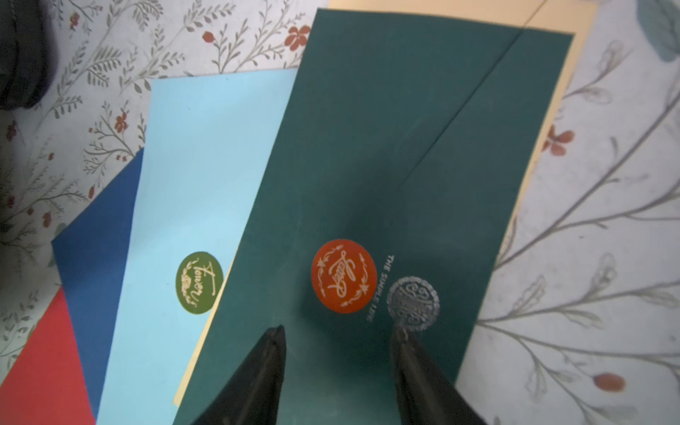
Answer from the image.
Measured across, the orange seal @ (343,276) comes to 3.1 centimetres.
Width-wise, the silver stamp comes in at 2.1 centimetres.
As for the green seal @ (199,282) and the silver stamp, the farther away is the green seal.
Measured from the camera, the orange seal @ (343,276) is 11.0 centimetres away.
